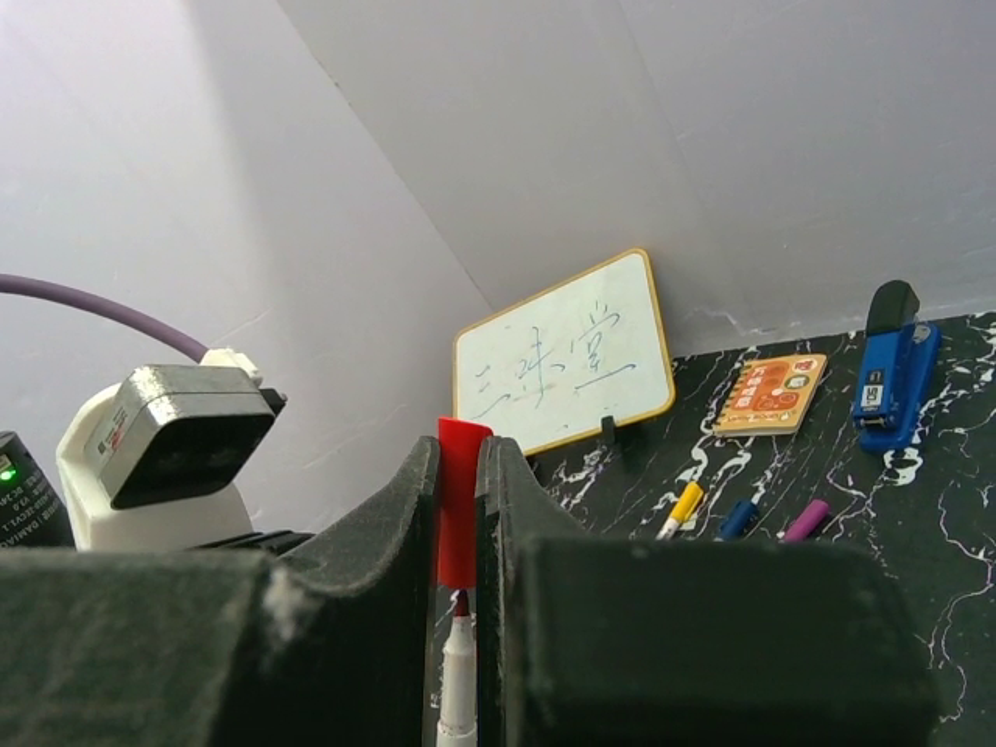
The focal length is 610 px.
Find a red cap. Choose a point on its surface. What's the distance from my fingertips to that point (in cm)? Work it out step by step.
Where the fingertips would meet: pixel (465, 448), depth ≈ 14.9 cm
Red cap: pixel (455, 537), depth ≈ 14.5 cm
Forward = object depth - fingertip depth = 14.5 - 14.9 = -0.4 cm
Right of the fingertips ≈ -0.2 cm
Down from the fingertips ≈ 2.1 cm
Straight-line distance = sqrt(forward^2 + right^2 + down^2) = sqrt((-0.4)^2 + (-0.2)^2 + 2.1^2) = 2.1 cm
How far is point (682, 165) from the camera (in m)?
0.619
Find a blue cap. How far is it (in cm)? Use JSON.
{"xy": [738, 517], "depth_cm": 45.9}
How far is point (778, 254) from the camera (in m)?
0.612
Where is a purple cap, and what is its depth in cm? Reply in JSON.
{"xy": [805, 520], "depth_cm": 42.1}
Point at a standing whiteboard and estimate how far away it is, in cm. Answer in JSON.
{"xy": [568, 355], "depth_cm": 72.2}
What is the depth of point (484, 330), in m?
0.826
